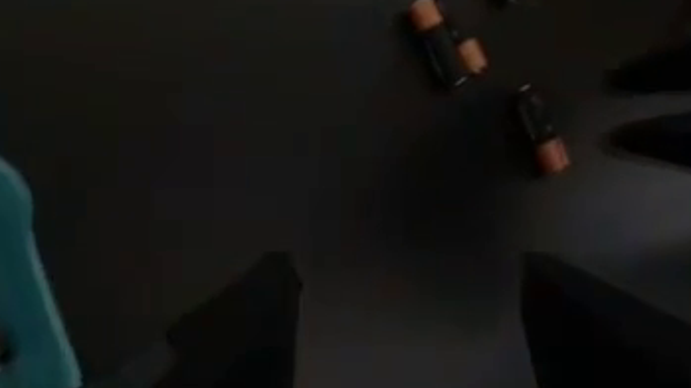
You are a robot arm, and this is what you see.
### Taking depth into account, what's the distance between point (111,90) and point (670,123)? A rough figure will do.
244 millimetres.

### Roughly how far is point (666,187) from point (317,280) in the actual scene? A rough figure will do.
251 millimetres.

### For this image, determine the depth of point (111,90). A rough figure will do.
259 millimetres.

### Between point (666,187) and point (670,123), which is at greater depth?
Point (666,187).

### Give me the range from the camera to point (317,280). A rough figure will do.
280 millimetres.

### Depth estimate for point (600,74), please. A rough figure will do.
403 millimetres.

